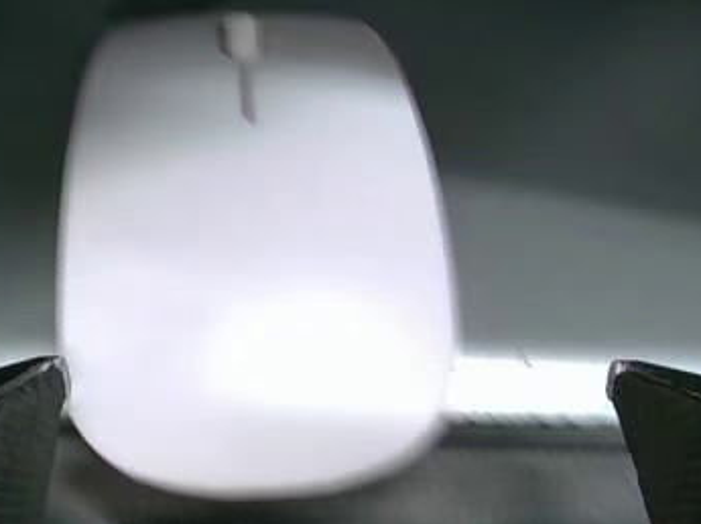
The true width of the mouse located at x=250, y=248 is 54mm.
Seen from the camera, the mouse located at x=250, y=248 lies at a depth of 108mm.
